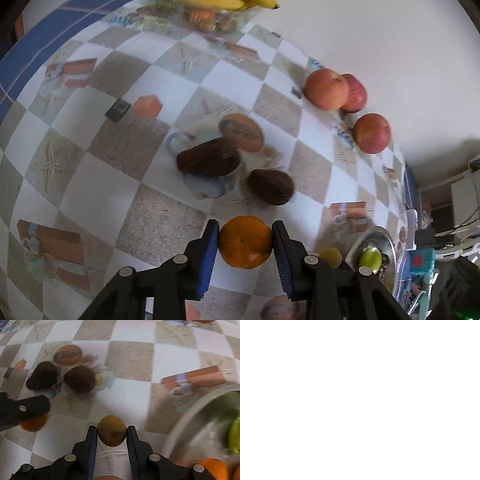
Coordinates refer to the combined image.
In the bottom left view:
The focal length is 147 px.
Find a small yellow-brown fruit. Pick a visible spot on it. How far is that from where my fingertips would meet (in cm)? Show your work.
Where the fingertips would meet: pixel (111, 433), depth ≈ 12.9 cm
Small yellow-brown fruit: pixel (112, 433), depth ≈ 11.3 cm
Forward = object depth - fingertip depth = 11.3 - 12.9 = -1.6 cm
Right of the fingertips ≈ 0.1 cm
Down from the fingertips ≈ -0.4 cm
Straight-line distance = √(forward² + right² + down²) = √((-1.6)² + 0.1² + (-0.4)²) = 1.7 cm
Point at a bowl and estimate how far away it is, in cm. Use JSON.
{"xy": [189, 424], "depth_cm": 12.2}
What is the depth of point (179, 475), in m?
0.066
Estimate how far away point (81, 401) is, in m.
0.185
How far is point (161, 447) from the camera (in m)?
0.144
